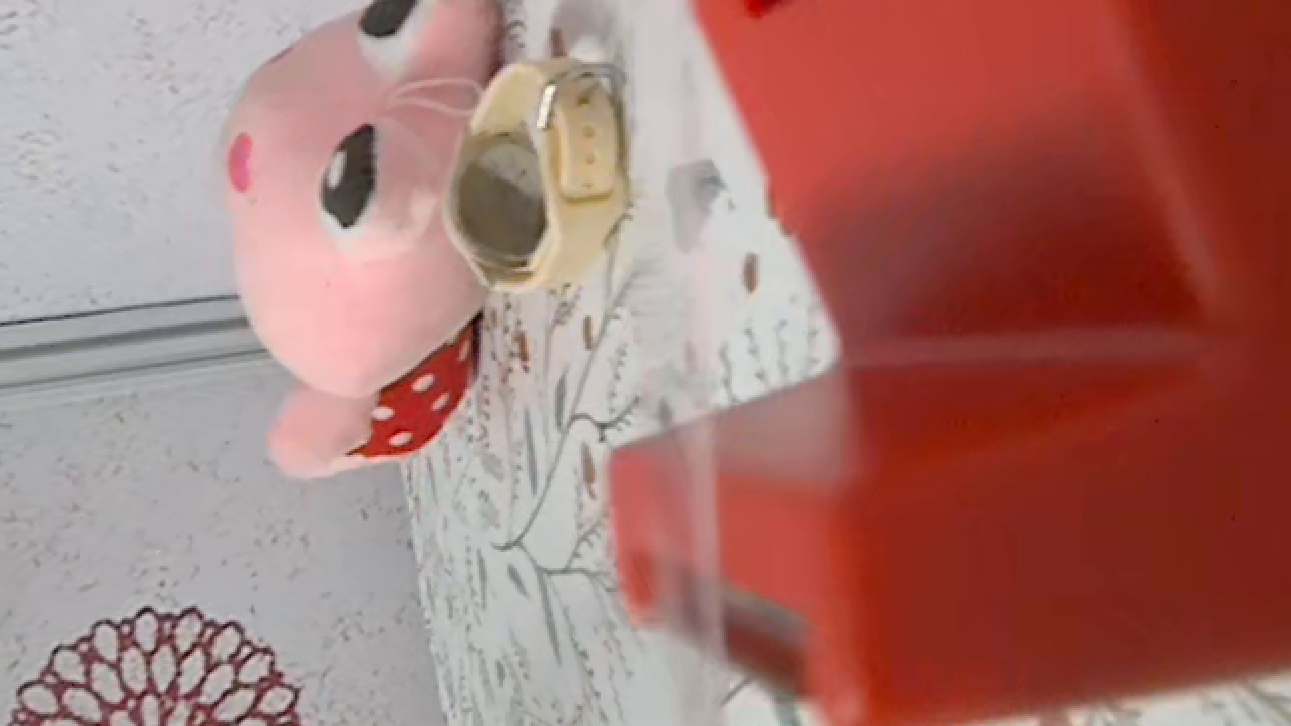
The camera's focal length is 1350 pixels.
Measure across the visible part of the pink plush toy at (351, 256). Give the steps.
Physical span ≈ 14.9 cm
Endpoints: (339, 468), (366, 6)
Span in the image = √((366 - 339)² + (468 - 6)²) = 463 px
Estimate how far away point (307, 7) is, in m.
0.627
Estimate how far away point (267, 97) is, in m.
0.396
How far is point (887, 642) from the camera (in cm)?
6.9
